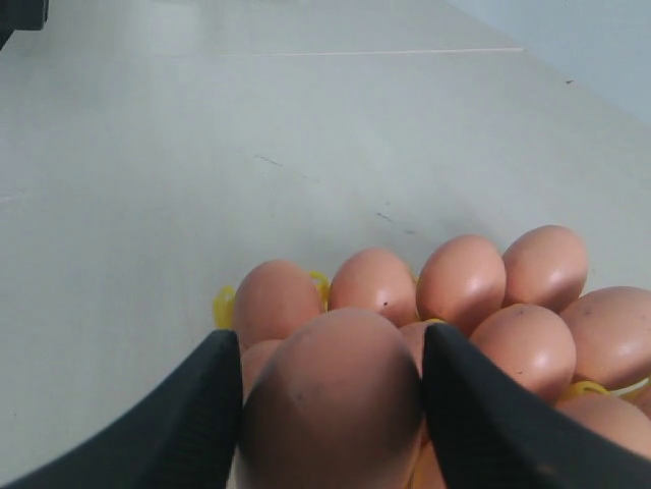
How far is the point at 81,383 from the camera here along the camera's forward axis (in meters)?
0.26

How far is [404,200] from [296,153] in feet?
0.36

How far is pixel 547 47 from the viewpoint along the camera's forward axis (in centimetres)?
67.1

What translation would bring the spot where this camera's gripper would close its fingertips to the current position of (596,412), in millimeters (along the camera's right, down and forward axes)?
(94, 31, 56)

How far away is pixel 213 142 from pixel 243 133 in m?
0.03

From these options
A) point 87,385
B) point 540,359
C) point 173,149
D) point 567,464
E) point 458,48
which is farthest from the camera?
point 458,48

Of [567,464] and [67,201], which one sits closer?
[567,464]

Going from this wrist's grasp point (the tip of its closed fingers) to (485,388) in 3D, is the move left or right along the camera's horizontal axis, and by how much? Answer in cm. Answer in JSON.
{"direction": "right", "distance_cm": 2.6}

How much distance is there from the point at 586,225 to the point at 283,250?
239 mm

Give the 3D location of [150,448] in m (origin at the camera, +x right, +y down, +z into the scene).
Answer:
(-0.024, 0.031, 0.071)

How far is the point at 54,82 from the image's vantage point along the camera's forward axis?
52.7 cm

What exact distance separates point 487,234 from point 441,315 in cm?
15.2

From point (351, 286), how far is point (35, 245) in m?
0.23

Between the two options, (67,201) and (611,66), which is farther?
(611,66)

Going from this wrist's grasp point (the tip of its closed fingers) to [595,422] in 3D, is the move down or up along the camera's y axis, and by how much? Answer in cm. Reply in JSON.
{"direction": "down", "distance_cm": 3.4}

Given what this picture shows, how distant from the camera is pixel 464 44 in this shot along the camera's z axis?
2.363ft

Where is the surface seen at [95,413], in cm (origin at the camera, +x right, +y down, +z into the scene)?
(-11.1, 9.1, 24.5)

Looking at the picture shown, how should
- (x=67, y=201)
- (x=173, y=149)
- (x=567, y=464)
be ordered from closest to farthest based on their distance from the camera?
(x=567, y=464) < (x=67, y=201) < (x=173, y=149)

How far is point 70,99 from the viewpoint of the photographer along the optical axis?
50.1 centimetres

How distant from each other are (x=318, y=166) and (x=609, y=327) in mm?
269

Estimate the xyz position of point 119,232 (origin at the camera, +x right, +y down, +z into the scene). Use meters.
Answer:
(-0.141, 0.005, 0.349)

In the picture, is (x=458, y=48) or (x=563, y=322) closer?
(x=563, y=322)

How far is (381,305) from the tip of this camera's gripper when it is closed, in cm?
10.8

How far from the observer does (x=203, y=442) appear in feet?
0.24

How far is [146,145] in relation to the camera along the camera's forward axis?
17.45 inches

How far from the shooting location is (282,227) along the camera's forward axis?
365 millimetres

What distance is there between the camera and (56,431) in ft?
0.78
